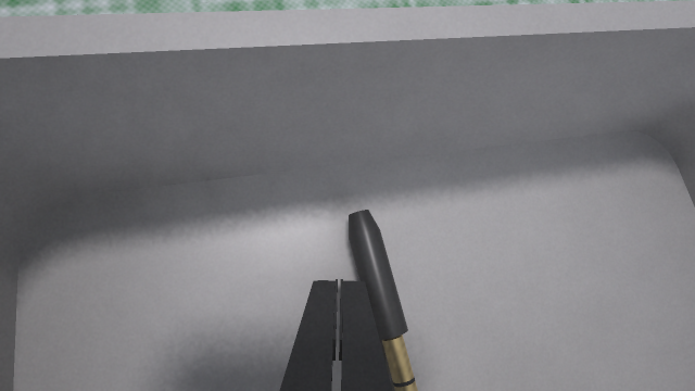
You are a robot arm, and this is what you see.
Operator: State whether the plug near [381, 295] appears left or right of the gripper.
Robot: To center on the plug near [381, 295], the arm must translate right.
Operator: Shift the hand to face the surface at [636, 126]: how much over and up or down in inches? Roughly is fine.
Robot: For the TCP to aim directly at the surface at [636, 126], the required in-plane correction is 5 inches to the right and 1 inch up.
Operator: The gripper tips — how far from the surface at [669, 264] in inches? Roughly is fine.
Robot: The distance from the fingertips to the surface at [669, 264] is 5 inches.
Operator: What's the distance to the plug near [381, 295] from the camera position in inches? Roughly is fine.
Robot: Seen from the camera, the plug near [381, 295] lies at a depth of 4 inches.
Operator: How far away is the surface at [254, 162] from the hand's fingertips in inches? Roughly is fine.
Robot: The surface at [254, 162] sits 2 inches from the gripper's fingertips.
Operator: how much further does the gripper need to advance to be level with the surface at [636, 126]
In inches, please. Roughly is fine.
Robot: Moving straight along its axis, the tool tip reaches the level of the surface at [636, 126] after 2 inches.
